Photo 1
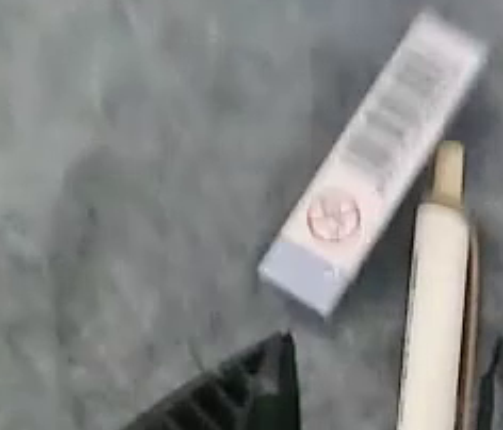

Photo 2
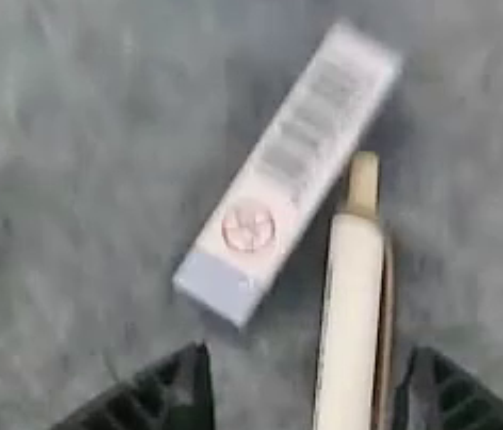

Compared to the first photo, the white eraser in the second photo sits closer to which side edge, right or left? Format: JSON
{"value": "left"}
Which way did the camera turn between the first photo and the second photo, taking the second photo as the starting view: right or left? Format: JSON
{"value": "left"}
